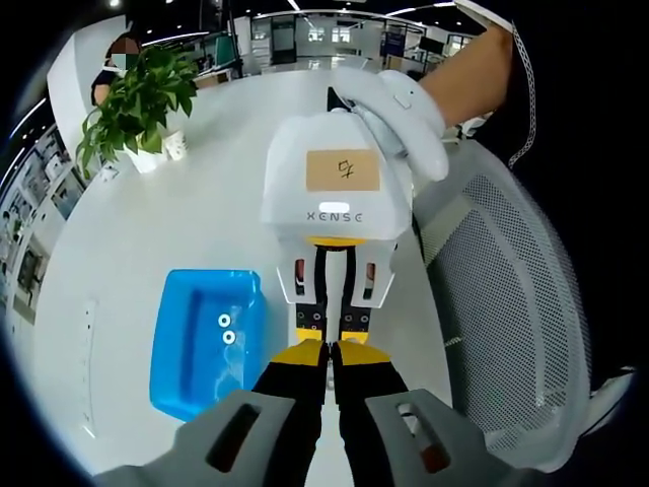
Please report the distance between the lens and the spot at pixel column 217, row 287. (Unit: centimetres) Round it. 23cm
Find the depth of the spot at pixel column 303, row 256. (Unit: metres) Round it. 0.15m
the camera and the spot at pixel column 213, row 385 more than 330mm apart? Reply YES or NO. NO
